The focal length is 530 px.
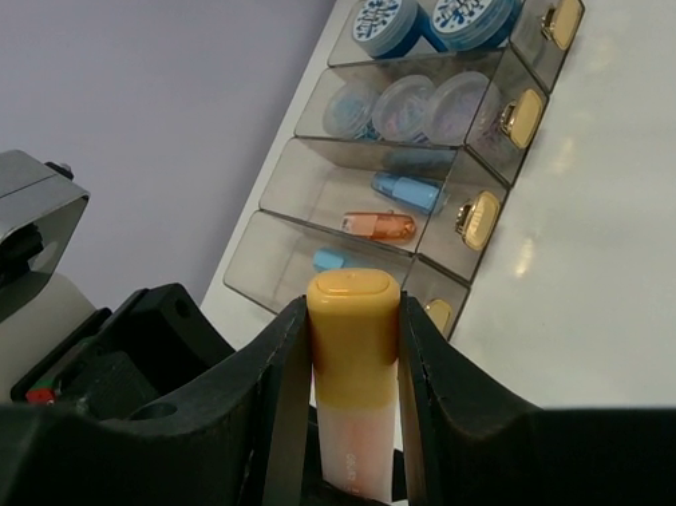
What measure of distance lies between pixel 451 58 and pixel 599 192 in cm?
15.2

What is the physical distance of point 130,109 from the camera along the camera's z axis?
58.4cm

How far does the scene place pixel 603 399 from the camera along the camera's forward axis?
0.285 m

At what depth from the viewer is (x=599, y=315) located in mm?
303

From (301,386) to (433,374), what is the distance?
0.036m

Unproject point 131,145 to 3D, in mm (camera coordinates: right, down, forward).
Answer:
(-225, -118, 591)

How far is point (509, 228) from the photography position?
370 mm

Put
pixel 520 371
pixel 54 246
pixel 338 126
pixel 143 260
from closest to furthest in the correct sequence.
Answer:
pixel 54 246 → pixel 520 371 → pixel 338 126 → pixel 143 260

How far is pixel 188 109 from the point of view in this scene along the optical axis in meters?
0.621

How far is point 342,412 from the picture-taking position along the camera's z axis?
0.149m

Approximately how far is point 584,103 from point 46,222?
34.9cm

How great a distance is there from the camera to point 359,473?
0.542 feet

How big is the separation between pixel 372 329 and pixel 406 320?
0.012 meters

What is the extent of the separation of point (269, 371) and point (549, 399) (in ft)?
0.856

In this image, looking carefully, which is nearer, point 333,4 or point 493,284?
point 493,284

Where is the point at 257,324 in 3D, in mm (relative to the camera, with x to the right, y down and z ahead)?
(-81, 73, 546)

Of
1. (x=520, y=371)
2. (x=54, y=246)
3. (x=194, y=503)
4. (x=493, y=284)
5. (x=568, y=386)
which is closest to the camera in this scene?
(x=194, y=503)

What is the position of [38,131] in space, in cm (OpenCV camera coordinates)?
(-29.6, -12.0, 53.8)

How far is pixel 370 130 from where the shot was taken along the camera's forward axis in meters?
0.471

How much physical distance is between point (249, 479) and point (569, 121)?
366mm

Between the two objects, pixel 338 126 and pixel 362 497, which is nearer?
pixel 362 497

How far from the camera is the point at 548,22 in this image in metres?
0.367

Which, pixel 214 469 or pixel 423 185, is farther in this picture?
pixel 423 185
